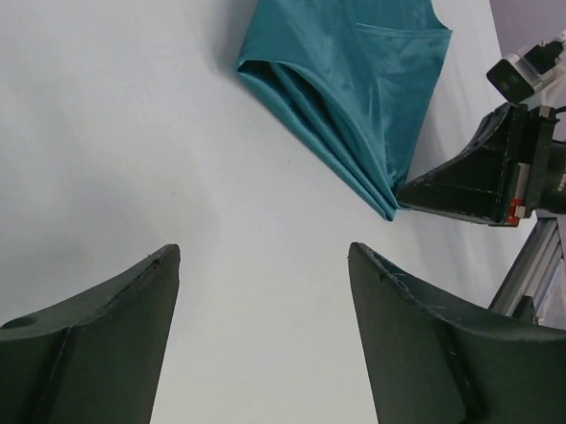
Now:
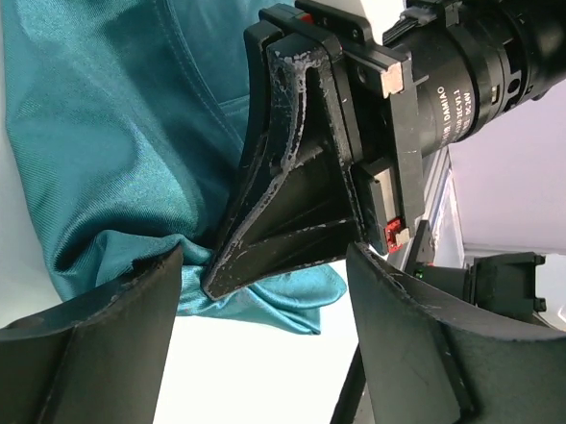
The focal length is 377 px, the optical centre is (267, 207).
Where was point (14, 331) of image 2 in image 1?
on the gripper
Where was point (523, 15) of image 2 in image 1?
out of view
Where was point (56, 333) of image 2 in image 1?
on the gripper
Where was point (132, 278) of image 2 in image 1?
on the gripper
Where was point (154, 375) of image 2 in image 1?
on the gripper
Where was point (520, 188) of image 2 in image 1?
out of view
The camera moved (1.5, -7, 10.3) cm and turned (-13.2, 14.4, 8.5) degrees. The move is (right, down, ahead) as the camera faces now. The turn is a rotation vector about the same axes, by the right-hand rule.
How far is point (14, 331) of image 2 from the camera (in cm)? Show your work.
In image 1: it moves with the camera, so can't triangulate
Depth by eye ≈ 6.7 cm
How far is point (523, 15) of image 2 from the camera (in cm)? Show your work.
In image 1: out of view, so can't triangulate
Depth by eye ≈ 14.7 cm
